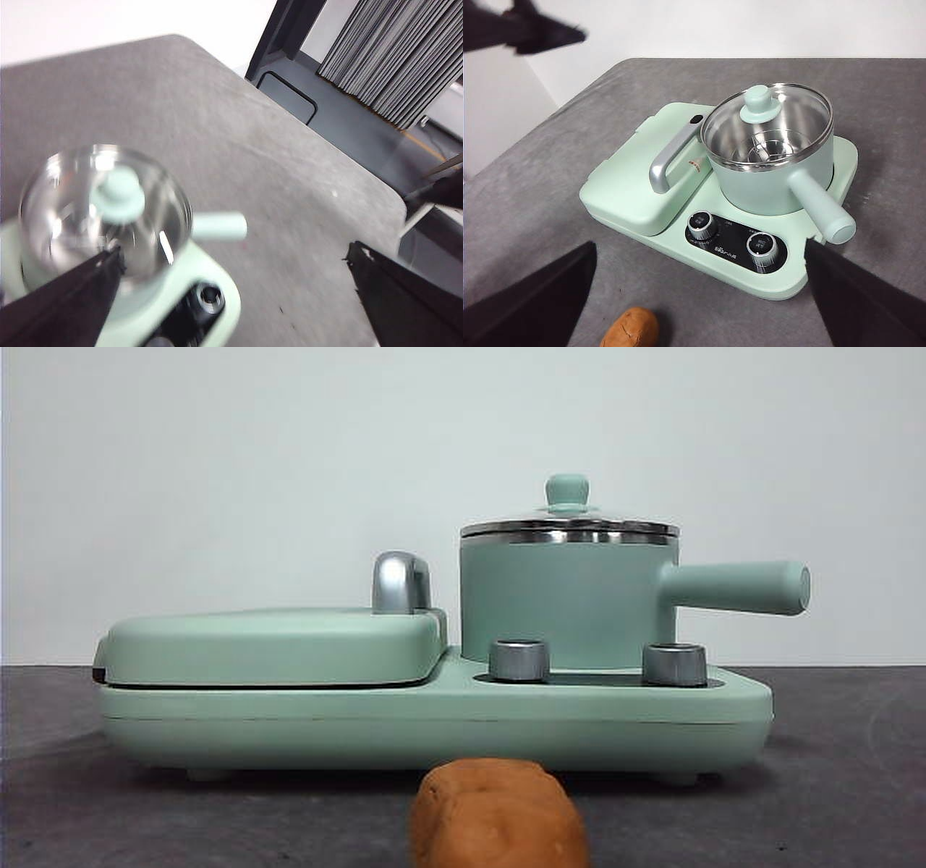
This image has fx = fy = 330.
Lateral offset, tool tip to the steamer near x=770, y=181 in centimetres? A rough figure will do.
right by 8 cm
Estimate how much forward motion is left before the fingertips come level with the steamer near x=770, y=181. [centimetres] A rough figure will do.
23 cm
